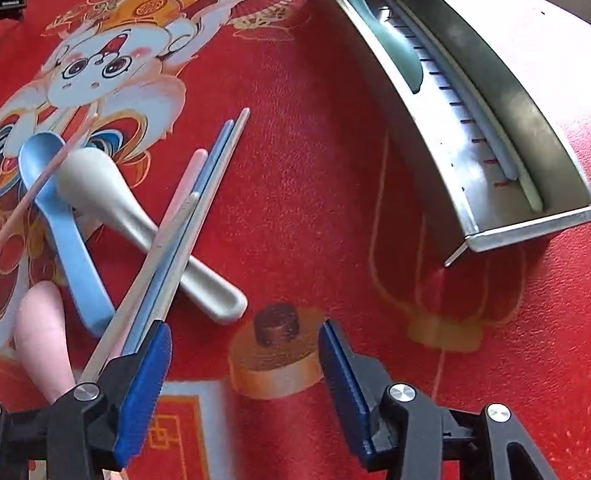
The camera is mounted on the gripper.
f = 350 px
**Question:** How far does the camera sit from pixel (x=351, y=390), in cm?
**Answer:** Roughly 8.1 cm.

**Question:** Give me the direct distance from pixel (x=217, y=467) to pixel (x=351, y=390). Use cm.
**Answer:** Roughly 8.7 cm.

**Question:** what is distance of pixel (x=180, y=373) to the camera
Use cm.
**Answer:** Roughly 14.1 cm.

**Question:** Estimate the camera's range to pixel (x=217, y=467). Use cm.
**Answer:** Roughly 12.3 cm.

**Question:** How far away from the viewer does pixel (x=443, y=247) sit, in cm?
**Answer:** Roughly 15.6 cm.

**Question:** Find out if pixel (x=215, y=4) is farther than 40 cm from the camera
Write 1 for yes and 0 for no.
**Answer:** 0

